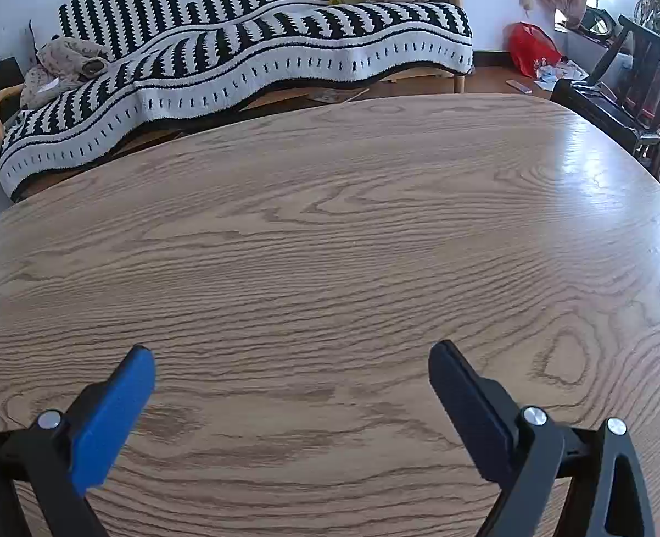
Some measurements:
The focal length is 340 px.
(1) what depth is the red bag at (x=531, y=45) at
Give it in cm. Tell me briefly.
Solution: The distance from the camera to the red bag at (x=531, y=45) is 149 cm.
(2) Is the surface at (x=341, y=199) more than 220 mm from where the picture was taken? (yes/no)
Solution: Yes
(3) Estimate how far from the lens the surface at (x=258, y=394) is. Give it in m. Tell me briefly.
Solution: The surface at (x=258, y=394) sits 0.19 m from the camera.
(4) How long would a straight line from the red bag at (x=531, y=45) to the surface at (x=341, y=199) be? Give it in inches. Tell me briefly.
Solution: Between the red bag at (x=531, y=45) and the surface at (x=341, y=199), the distance is 87 in.
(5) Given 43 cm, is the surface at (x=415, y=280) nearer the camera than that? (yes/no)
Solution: Yes
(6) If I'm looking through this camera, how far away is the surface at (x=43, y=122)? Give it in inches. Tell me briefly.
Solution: Seen from the camera, the surface at (x=43, y=122) lies at a depth of 27 in.
